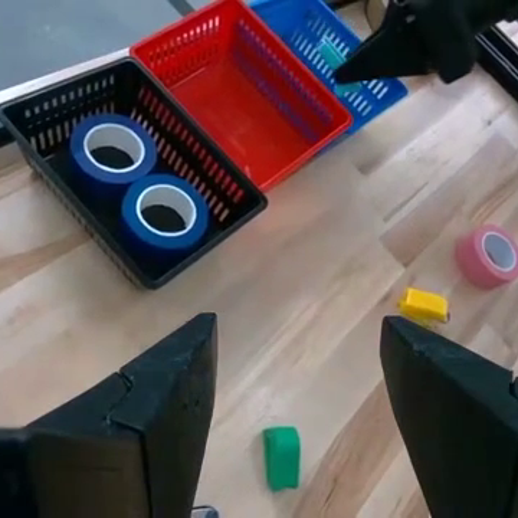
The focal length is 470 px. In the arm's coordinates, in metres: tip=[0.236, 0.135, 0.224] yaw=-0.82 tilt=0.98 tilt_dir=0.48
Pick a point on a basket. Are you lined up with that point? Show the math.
Basket: pixel (117, 88)
Where the gripper would land if lowered vertically: (142, 478)
Offset right in the picture ≈ -0.066 m
Offset up in the picture ≈ 0.262 m
Picture right, in the arm's axes = (cos(yaw), sin(yaw)) = (cos(-0.82), sin(-0.82)) = (0.682, -0.731)
Picture up, in the arm's axes = (-sin(yaw), cos(yaw)) = (0.731, 0.682)
Move = offset right · picture right + offset up · picture up = -0.066 · (0.682, -0.731) + 0.262 · (0.731, 0.682) = (0.147, 0.227) m
New position = tip + move = (0.236, 0.135) + (0.147, 0.227) = (0.383, 0.362) m
Length of the move = √(0.147² + 0.227²) = 0.270 m
Lined up (within 0.02 m)? 0.270 ≥ 0.02, so no
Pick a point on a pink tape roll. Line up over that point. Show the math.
Pink tape roll: pixel (488, 252)
Where the gripper would land if lowered vertically: (142, 478)
Offset right in the picture ≈ 0.300 m
Offset up in the picture ≈ 0.216 m
Picture right, in the arm's axes = (cos(yaw), sin(yaw)) = (cos(-0.82), sin(-0.82)) = (0.682, -0.731)
Picture up, in the arm's axes = (-sin(yaw), cos(yaw)) = (0.731, 0.682)
Move = offset right · picture right + offset up · picture up = 0.300 · (0.682, -0.731) + 0.216 · (0.731, 0.682) = (0.362, -0.072) m
New position = tip + move = (0.236, 0.135) + (0.362, -0.072) = (0.598, 0.063) m
Length of the move = √(0.362² + (-0.072)²) = 0.369 m
Lined up already (within 0.02 m)? 0.369 ≥ 0.02, so no
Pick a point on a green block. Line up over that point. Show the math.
Green block: pixel (279, 436)
Where the gripper would land if lowered vertically: (142, 478)
Offset right in the picture ≈ 0.082 m
Offset up in the picture ≈ 0.028 m
Picture right, in the arm's axes = (cos(yaw), sin(yaw)) = (cos(-0.82), sin(-0.82)) = (0.682, -0.731)
Picture up, in the arm's axes = (-sin(yaw), cos(yaw)) = (0.731, 0.682)
Move = offset right · picture right + offset up · picture up = 0.082 · (0.682, -0.731) + 0.028 · (0.731, 0.682) = (0.076, -0.041) m
New position = tip + move = (0.236, 0.135) + (0.076, -0.041) = (0.312, 0.094) m
Length of the move = √(0.076² + (-0.041)²) = 0.086 m
Lined up already (within 0.02 m)? 0.086 ≥ 0.02, so no
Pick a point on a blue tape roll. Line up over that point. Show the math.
Blue tape roll: pixel (104, 130)
Where the gripper would land if lowered vertically: (142, 478)
Offset right in the picture ≈ -0.069 m
Offset up in the picture ≈ 0.231 m
Picture right, in the arm's axes = (cos(yaw), sin(yaw)) = (cos(-0.82), sin(-0.82)) = (0.682, -0.731)
Picture up, in the arm's axes = (-sin(yaw), cos(yaw)) = (0.731, 0.682)
Move = offset right · picture right + offset up · picture up = -0.069 · (0.682, -0.731) + 0.231 · (0.731, 0.682) = (0.122, 0.208) m
New position = tip + move = (0.236, 0.135) + (0.122, 0.208) = (0.358, 0.343) m
Length of the move = √(0.122² + 0.208²) = 0.241 m
Lined up already (within 0.02 m)? 0.241 ≥ 0.02, so no
